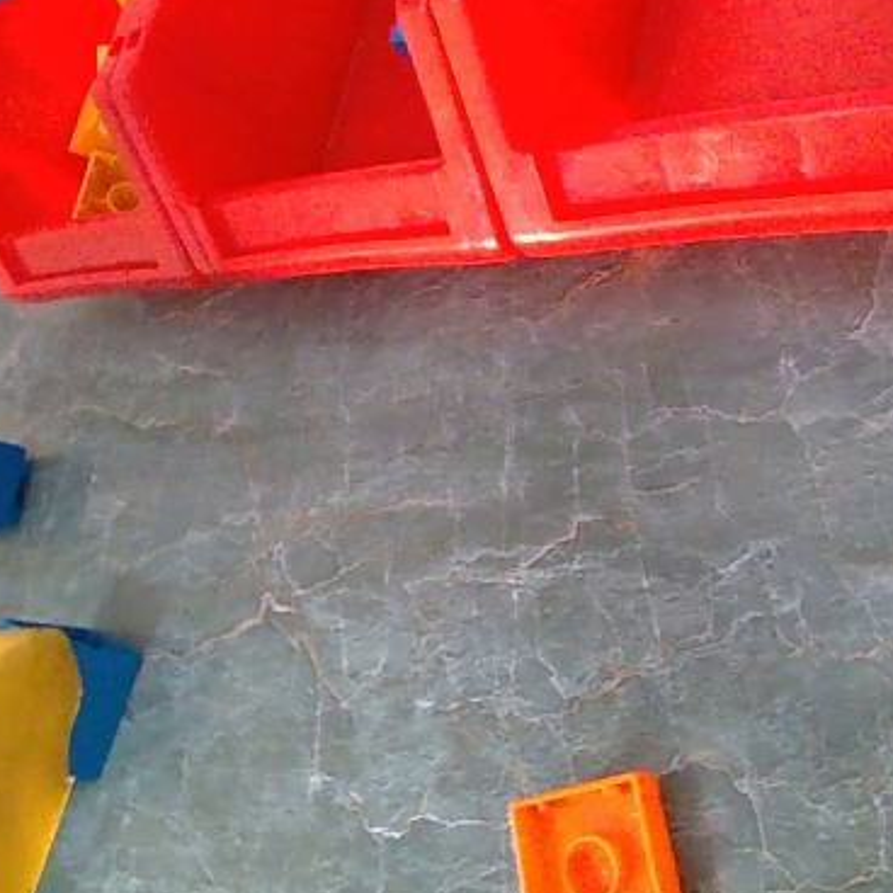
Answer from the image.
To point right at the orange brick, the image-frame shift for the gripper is down.
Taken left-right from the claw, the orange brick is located 1 cm to the right.
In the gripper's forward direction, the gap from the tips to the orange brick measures 6 cm.
